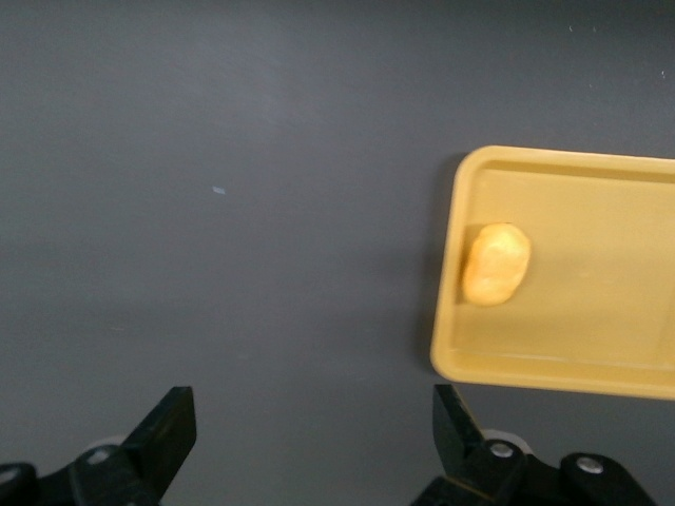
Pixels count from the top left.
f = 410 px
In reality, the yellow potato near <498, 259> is 2.3 inches wide.
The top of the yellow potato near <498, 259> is 2.1 inches above the table.
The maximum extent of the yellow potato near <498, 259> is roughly 3.4 inches.
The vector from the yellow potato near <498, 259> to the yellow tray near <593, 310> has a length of 6.1 inches.
